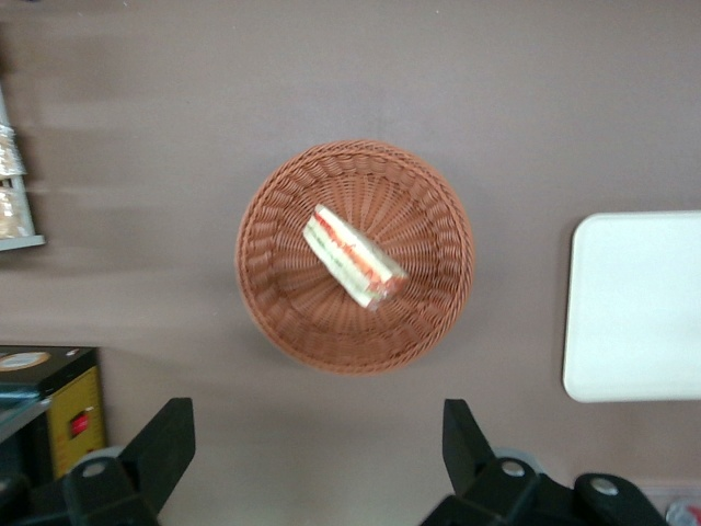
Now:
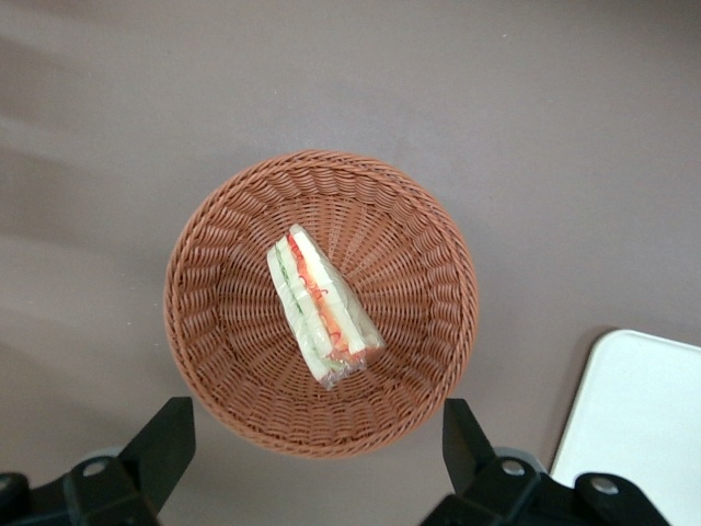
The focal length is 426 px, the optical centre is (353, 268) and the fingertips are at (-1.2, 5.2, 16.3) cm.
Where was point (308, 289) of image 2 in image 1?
[340, 248]
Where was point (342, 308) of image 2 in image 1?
[368, 253]
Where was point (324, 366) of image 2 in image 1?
[367, 297]
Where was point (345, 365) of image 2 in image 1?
[382, 292]
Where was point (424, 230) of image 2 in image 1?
[414, 182]
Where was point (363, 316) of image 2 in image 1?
[386, 257]
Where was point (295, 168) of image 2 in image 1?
[306, 163]
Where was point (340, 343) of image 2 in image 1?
[373, 277]
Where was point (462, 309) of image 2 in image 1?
[459, 233]
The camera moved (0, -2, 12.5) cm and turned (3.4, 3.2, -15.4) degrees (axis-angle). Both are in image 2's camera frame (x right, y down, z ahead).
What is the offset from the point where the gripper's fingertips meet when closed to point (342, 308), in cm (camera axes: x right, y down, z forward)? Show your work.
Same point in image 1: (368, 253)
Lens distortion: small
With the camera's turn undone = (368, 253) rotated by (-3.4, -3.2, 15.4) degrees = (345, 279)
Disparity in y = 279 - 308 = -29 px
Pixels from centre = 279 - 268 = 11 px
Depth = (focal length × move down - pixels from centre × move ahead) / disparity = (426 × (-2) - 11 × 12.5) / (-29) = (-852 - 137.5) / (-29) = -989.5 / (-29) = 34.1 cm
Right of the camera = (x - centre x) × depth / focal length = (342 - 353) × 34.1 / 426 = -0.9 cm
Down from the camera = (y - centre y) × depth / focal length = (308 - 268) × 34.1 / 426 = 3.2 cm
Offset = (right, down, depth) - fingertips = (-0.9, 3.2, 34.1) - (-1.2, 5.2, 16.3) = (0.3, -2.0, 17.8) cm
Is that point where the fingertips would close? no
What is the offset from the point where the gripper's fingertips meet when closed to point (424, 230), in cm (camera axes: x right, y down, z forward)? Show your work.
Same point in image 1: (414, 182)
Lens distortion: small
With the camera's turn undone = (414, 182) rotated by (-3.4, -3.2, 15.4) degrees = (407, 224)
Disparity in x = 407 - 424 = -17 px
Pixels from centre = 407 - 353 = 54 px
Depth = (focal length × move right - pixels from centre × move ahead) / disparity = (426 × 0 - 54 × 12.5) / (-17) = (0 - 675) / (-17) = -675 / (-17) = 39.7 cm
Right of the camera = (x - centre x) × depth / focal length = (424 - 353) × 39.7 / 426 = 6.6 cm
Down from the camera = (y - centre y) × depth / focal length = (230 - 268) × 39.7 / 426 = -3.5 cm
Offset = (right, down, depth) - fingertips = (6.6, -3.5, 39.7) - (-1.2, 5.2, 16.3) = (7.8, -8.7, 23.4) cm
Is that point where the fingertips would close? no
